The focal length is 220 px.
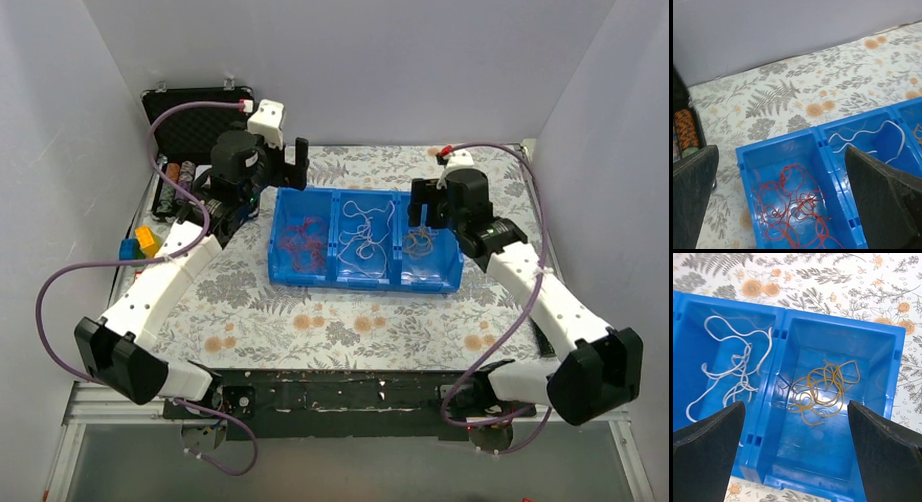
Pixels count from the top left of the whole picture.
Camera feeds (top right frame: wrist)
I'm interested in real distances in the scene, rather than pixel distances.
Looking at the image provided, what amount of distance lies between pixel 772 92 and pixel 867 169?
47.9cm

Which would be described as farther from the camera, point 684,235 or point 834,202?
point 834,202

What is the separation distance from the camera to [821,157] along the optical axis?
1.250 feet

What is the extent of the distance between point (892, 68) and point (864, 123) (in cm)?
27.6

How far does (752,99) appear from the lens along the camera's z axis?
0.56 metres

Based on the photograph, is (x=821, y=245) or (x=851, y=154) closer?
(x=851, y=154)

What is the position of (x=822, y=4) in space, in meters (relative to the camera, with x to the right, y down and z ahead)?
(0.060, -0.284, 0.517)

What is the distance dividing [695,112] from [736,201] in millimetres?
226

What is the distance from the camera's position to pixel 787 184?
46.0 cm

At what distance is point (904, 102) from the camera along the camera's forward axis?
436mm

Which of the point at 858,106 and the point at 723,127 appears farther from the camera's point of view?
the point at 858,106

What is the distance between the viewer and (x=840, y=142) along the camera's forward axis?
18.22 inches

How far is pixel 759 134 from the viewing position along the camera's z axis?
1.683ft

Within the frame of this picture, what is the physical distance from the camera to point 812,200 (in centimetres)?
44.7

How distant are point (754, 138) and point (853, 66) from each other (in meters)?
0.34

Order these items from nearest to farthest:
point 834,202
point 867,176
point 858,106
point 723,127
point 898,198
point 898,198 < point 867,176 < point 834,202 < point 723,127 < point 858,106

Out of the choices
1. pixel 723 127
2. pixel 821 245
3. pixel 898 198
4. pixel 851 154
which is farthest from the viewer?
pixel 723 127

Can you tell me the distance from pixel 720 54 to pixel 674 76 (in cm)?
12.0

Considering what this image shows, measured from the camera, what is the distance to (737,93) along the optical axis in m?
0.56

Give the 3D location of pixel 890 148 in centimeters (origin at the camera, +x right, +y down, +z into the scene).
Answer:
(18.4, 4.8, 44.3)

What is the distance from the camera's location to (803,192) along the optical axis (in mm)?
454

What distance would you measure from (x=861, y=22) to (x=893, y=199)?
64.0 centimetres

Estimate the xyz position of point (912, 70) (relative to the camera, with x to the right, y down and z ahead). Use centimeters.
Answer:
(31.7, -14.9, 62.1)
